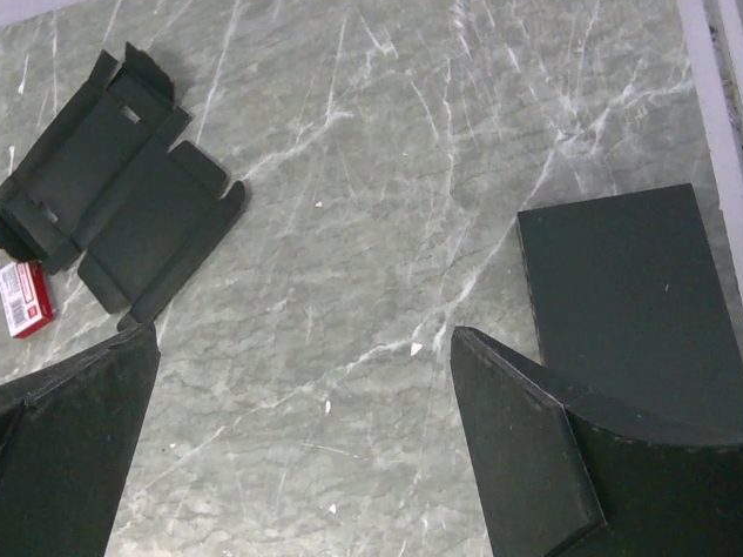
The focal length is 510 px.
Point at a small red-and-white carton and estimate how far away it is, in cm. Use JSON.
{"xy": [19, 275], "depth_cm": 46.4}
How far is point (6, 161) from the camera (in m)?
0.526
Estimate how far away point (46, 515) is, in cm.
9.0
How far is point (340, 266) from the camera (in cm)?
38.5
